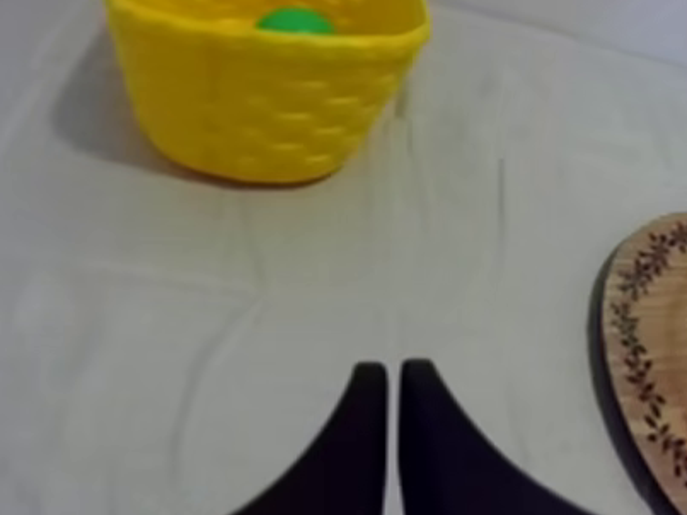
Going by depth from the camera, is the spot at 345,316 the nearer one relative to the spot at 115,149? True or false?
True.
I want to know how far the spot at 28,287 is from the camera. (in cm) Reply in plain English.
The distance between the lens and the spot at 28,287 is 35.2 cm.
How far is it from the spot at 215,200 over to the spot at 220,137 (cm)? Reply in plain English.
Between the spot at 215,200 and the spot at 220,137, the distance is 4.7 cm.
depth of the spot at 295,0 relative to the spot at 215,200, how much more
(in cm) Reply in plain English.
In this image, the spot at 295,0 is behind the spot at 215,200 by roughly 10.8 cm.
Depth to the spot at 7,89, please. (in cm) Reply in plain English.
The image puts the spot at 7,89 at a depth of 47.9 cm.
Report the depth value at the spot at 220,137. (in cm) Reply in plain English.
The spot at 220,137 has a depth from the camera of 39.6 cm.
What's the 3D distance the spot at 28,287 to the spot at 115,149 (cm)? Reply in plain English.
The vector from the spot at 28,287 to the spot at 115,149 has a length of 13.4 cm.
